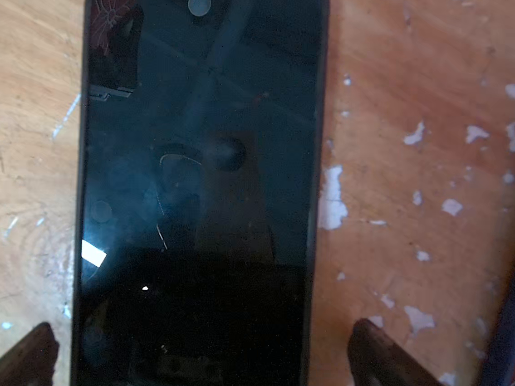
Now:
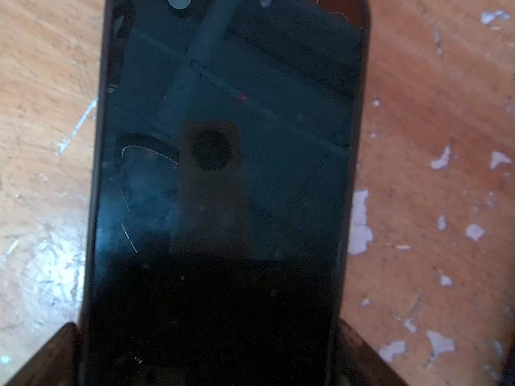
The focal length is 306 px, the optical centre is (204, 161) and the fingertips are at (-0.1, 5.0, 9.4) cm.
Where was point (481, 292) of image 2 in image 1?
[461, 268]
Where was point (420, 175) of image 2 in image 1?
[394, 151]
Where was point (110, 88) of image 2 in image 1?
[93, 75]
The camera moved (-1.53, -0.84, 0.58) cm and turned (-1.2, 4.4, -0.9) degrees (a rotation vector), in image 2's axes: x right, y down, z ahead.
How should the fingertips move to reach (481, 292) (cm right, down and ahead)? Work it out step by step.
Match in image 1: (461, 268)
Lens distortion: small
Corrected for the turn = (461, 268) rotated by (1.2, -4.4, 0.9) degrees = (420, 259)
Disparity in x = 420 - 481 = -61 px
Pixels from centre = 420 - 204 = 216 px
Depth = (focal length × move right - pixels from centre × move ahead) / disparity = (306 × (-1.53) - 216 × 0.58) / (-61) = (-468.18 - 125.28) / (-61) = -593.46 / (-61) = 9.7 cm
Right of the camera ≈ 8.8 cm
Down from the camera ≈ 3.9 cm
Offset = (right, down, depth) - fingertips = (8.8, 3.9, 9.7) - (-0.1, 5.0, 9.4) = (8.9, -1.1, 0.3) cm
Between the fingers? no
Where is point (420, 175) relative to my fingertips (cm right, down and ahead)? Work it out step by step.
Match in image 1: (394, 151)
Lens distortion: small
Corrected for the turn = (394, 151) rotated by (1.2, -4.4, 0.9) degrees = (363, 148)
Disparity in x = 363 - 420 = -57 px
Pixels from centre = 363 - 204 = 159 px
Depth = (focal length × move right - pixels from centre × move ahead) / disparity = (306 × (-1.53) - 159 × 0.58) / (-57) = (-468.18 - 92.22) / (-57) = -560.4 / (-57) = 9.8 cm
Right of the camera = (x - centre x) × depth / focal length = (420 - 204) × 9.8 / 306 = 6.9 cm
Down from the camera = (y - centre y) × depth / focal length = (175 - 161) × 9.8 / 306 = 0.4 cm
Offset = (right, down, depth) - fingertips = (6.9, 0.4, 9.8) - (-0.1, 5.0, 9.4) = (7.0, -4.6, 0.4) cm
Between the fingers? no
